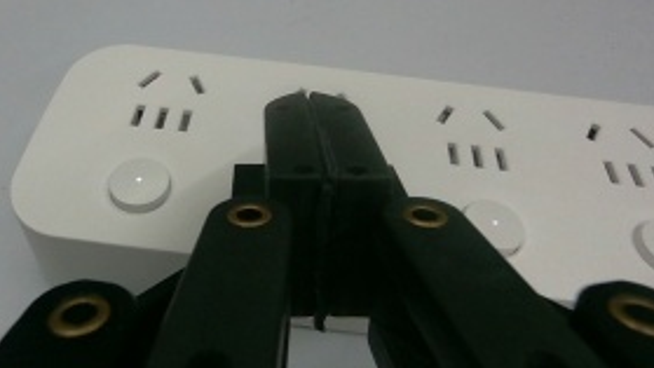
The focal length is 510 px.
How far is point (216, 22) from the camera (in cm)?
21.7
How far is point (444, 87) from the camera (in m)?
0.153
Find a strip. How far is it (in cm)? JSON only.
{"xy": [521, 162], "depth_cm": 13.6}
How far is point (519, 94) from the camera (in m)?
0.153
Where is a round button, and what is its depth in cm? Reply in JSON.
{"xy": [139, 184], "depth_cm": 12.1}
